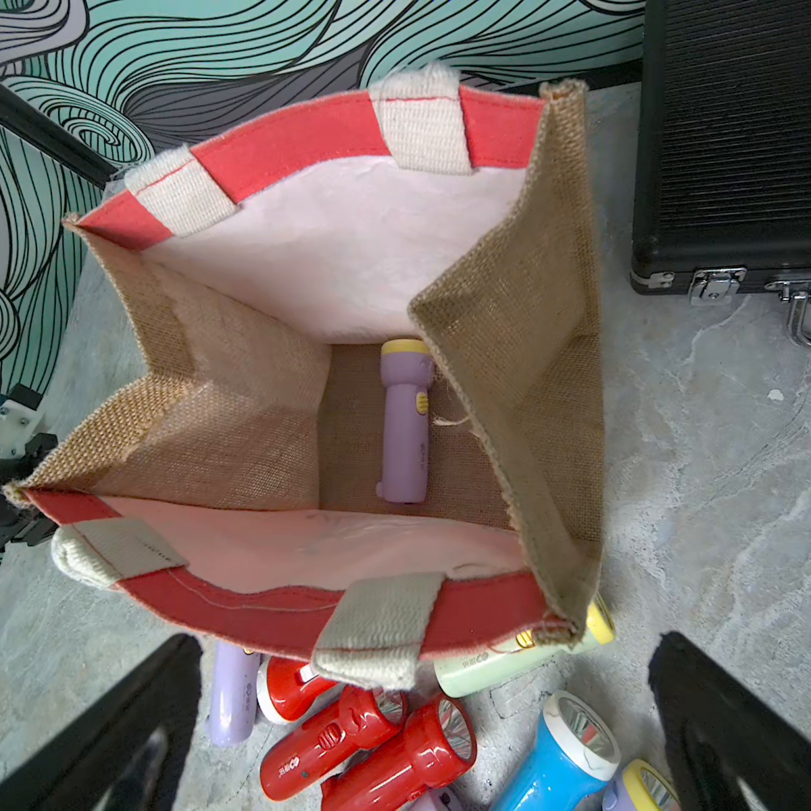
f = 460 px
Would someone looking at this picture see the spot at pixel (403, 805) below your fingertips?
yes
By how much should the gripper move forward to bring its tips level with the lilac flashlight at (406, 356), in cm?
28.9 centimetres
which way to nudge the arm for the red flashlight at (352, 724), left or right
left
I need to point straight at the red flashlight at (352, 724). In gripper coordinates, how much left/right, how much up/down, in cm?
4.5 centimetres left, 25.1 centimetres down
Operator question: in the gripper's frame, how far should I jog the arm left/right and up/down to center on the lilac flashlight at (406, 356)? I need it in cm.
0.8 centimetres left, 4.9 centimetres down
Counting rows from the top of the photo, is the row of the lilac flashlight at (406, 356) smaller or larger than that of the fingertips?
smaller
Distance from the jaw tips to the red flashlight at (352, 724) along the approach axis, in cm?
13.2 centimetres
